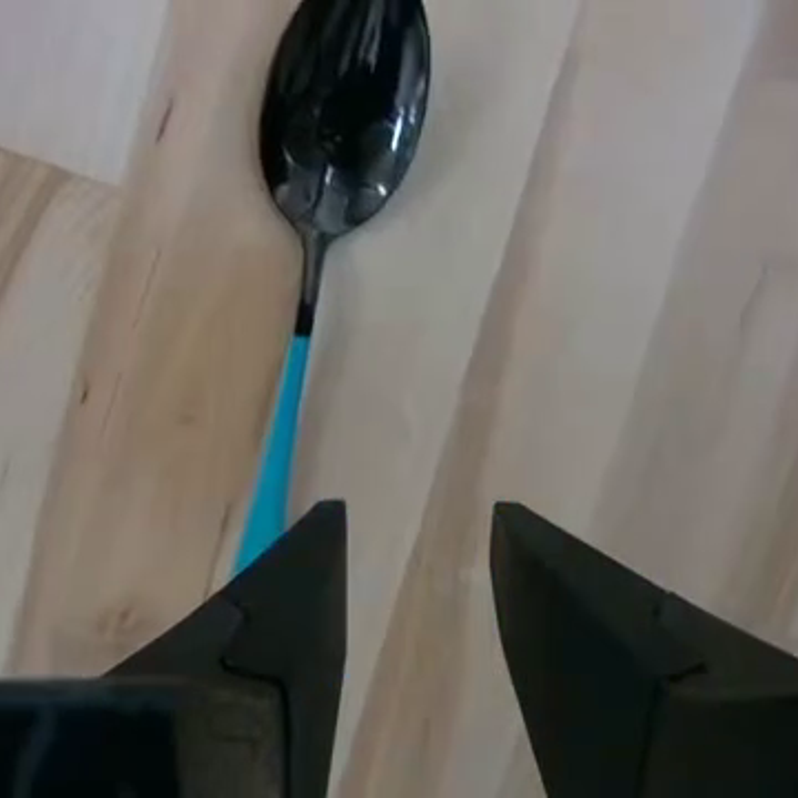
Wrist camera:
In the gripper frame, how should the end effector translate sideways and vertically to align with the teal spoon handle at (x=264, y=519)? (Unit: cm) left: 3.2 cm, down: 2.8 cm
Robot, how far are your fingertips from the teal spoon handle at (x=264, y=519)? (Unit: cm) approx. 6.9 cm
